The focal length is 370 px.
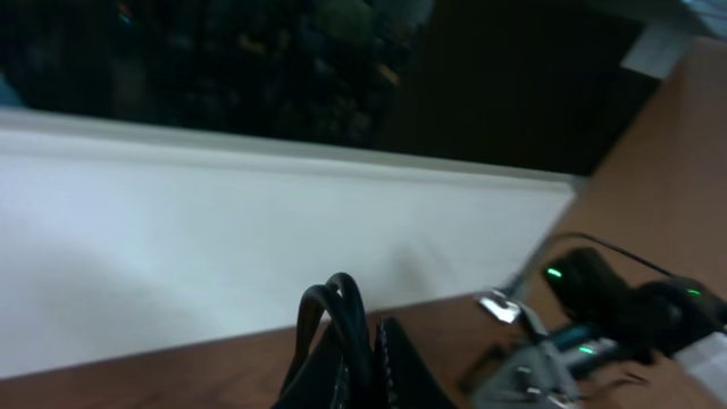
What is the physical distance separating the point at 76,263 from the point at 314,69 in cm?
48.7

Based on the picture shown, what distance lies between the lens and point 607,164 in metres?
0.87

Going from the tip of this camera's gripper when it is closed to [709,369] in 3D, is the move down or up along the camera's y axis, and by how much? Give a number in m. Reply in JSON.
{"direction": "down", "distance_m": 0.113}

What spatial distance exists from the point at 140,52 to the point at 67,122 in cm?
24.1

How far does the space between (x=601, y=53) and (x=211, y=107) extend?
836 millimetres

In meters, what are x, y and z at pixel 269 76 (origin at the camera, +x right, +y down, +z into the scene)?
(-0.176, -0.234, 0.672)

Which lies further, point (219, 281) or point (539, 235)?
point (539, 235)

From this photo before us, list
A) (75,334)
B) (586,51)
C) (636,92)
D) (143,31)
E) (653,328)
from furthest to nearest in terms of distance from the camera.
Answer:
(636,92) > (586,51) > (143,31) > (75,334) > (653,328)

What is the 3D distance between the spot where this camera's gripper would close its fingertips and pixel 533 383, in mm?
356

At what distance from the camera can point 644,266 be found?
820 millimetres

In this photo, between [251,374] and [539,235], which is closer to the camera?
[251,374]

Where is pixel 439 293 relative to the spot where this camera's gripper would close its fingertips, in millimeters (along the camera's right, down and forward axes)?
(190, 197, 863)

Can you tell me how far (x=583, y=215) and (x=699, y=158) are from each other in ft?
0.86

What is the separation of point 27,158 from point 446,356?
0.79 meters

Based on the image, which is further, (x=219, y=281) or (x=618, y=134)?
(x=618, y=134)

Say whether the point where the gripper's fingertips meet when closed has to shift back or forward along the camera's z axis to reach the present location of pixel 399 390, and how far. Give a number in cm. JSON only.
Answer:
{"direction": "back", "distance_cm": 3.6}

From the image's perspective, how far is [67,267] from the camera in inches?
17.54

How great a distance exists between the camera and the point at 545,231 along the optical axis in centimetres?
102.6

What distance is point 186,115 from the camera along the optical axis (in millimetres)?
641

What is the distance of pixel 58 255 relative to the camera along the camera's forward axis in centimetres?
43.1

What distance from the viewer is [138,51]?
55.6 centimetres

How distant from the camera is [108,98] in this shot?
0.57m

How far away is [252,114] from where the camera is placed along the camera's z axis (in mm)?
697

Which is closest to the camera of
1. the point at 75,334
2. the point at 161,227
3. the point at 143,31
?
the point at 161,227

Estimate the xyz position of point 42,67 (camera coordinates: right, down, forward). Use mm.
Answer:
(-456, -193, 514)

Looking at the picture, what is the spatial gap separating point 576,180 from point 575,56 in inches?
12.16

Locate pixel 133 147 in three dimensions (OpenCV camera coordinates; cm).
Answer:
(-25.5, -6.3, 40.0)
